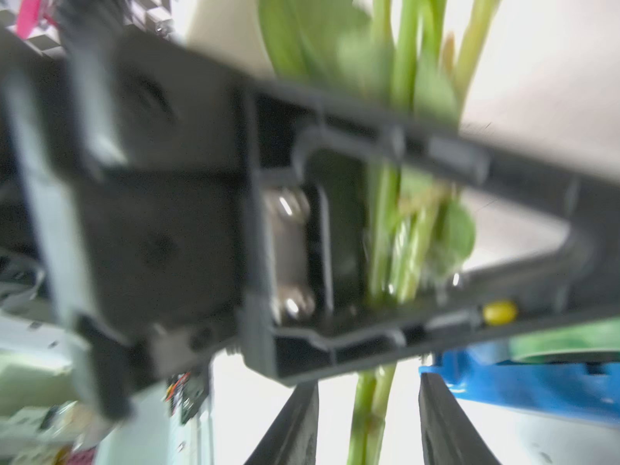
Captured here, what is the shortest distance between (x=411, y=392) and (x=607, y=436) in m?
0.085

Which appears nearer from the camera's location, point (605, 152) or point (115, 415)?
point (115, 415)

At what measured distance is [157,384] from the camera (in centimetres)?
6.6

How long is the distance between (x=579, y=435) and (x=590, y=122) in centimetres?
15.3

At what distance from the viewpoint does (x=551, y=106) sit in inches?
6.07

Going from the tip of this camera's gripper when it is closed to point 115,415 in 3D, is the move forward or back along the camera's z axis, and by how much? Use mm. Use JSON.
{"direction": "back", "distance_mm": 32}

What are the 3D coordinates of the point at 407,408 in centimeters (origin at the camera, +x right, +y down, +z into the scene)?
(6.0, 10.0, 15.1)

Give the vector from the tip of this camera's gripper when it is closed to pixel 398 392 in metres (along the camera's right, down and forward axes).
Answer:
(0.041, 0.042, 0.066)

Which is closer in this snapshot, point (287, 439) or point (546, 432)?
point (287, 439)

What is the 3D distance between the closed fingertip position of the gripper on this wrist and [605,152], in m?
0.174

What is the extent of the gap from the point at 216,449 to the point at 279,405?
0.382ft

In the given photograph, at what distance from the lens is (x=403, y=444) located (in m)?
0.145

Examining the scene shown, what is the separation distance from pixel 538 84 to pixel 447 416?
21.5 centimetres

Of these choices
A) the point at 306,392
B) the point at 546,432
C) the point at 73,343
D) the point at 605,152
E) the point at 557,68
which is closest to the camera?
the point at 73,343

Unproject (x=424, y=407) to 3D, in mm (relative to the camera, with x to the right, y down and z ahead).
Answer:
(36, 51, 77)

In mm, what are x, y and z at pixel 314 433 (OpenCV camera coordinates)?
(2, 62, 85)

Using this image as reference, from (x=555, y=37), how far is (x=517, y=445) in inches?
9.67

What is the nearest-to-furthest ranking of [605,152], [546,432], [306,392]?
1. [306,392]
2. [546,432]
3. [605,152]

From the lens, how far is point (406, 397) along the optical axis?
0.154 metres

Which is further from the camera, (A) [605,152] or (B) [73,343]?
(A) [605,152]

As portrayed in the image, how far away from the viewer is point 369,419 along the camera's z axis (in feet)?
0.251

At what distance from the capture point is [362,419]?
7.7 cm

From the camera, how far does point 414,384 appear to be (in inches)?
6.03

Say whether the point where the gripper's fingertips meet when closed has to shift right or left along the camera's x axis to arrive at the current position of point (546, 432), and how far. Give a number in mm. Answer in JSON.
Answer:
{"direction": "right", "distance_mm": 89}

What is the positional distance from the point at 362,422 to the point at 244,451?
0.242 m

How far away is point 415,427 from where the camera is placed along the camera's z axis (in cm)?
14.4

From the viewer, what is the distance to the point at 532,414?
10.8 centimetres
